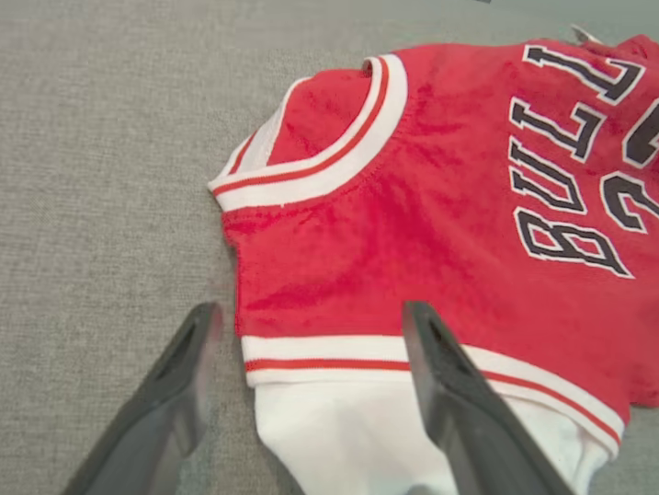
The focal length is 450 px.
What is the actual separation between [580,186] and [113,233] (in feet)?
0.770

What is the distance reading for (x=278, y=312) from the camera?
0.157 m

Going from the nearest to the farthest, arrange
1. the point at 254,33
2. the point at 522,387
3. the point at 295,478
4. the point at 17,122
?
the point at 295,478 → the point at 522,387 → the point at 17,122 → the point at 254,33

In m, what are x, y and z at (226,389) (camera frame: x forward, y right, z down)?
(0.152, -0.035, 0.049)

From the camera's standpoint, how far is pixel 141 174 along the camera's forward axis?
189 mm

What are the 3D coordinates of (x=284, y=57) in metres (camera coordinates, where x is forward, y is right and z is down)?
(0.263, -0.025, -0.107)

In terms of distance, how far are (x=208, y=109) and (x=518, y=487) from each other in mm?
207

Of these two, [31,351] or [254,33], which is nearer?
[31,351]

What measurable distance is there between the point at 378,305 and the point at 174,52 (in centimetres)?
17.2

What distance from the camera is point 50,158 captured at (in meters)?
0.183

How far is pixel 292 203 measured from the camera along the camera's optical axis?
0.184 meters

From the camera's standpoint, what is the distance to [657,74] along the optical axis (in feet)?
0.778

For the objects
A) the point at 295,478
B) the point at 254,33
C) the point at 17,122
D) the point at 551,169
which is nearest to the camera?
the point at 295,478

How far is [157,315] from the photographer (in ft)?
0.520

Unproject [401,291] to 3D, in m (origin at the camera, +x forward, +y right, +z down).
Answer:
(0.179, 0.029, 0.018)

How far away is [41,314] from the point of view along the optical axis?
0.489 ft

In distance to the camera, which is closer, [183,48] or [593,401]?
[593,401]

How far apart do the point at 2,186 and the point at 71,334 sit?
69 millimetres

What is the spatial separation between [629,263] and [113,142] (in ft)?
0.839

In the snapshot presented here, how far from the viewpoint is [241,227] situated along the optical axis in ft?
0.573

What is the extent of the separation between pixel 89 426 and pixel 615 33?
3.028 feet

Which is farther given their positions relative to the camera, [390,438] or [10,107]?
[10,107]

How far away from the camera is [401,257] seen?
0.187 m
